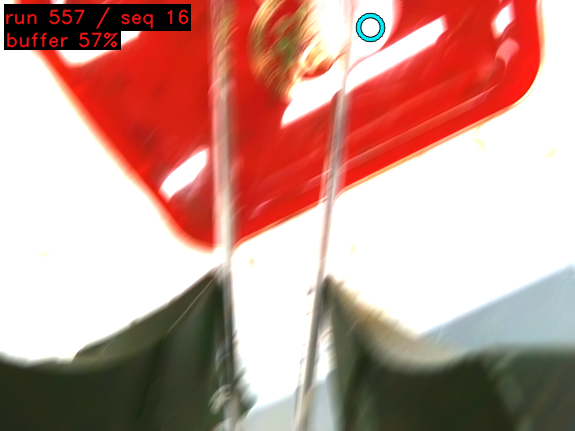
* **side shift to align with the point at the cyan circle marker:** 4.9 cm to the right
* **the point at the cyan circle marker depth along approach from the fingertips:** 11.4 cm
